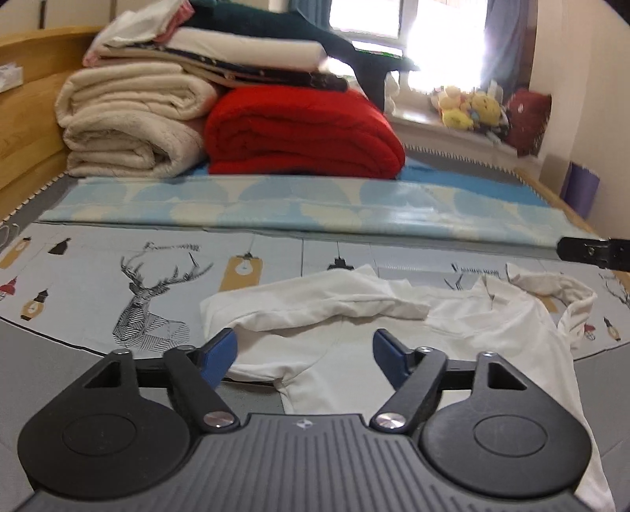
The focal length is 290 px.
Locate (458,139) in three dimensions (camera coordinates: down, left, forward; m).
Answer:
(-0.593, -0.716, 1.170)

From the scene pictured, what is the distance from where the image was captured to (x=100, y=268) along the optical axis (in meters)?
0.459

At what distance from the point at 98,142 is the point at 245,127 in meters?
0.508

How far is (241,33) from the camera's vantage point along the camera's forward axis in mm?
709

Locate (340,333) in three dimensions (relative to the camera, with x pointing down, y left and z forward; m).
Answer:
(0.095, -0.045, 0.396)

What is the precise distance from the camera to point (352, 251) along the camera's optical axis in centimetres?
56.7

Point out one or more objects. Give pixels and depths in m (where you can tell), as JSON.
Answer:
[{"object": "printed bed sheet", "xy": [99, 284], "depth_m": 0.426}, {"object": "red blanket", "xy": [303, 134], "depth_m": 0.724}, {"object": "light blue mat", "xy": [315, 209], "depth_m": 0.665}, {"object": "small white garment", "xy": [397, 331]}]

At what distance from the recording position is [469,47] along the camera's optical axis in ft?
4.719

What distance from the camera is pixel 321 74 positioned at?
0.728 m

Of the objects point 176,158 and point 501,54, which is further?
point 501,54

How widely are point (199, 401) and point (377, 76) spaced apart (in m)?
1.010

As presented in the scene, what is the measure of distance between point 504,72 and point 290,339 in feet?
6.718

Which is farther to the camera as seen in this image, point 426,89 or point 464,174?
point 426,89

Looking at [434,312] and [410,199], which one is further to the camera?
[410,199]

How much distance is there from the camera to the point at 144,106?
2.202 ft

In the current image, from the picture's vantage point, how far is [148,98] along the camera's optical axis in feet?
2.205

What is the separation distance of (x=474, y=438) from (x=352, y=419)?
0.029 metres

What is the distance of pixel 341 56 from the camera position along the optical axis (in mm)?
766
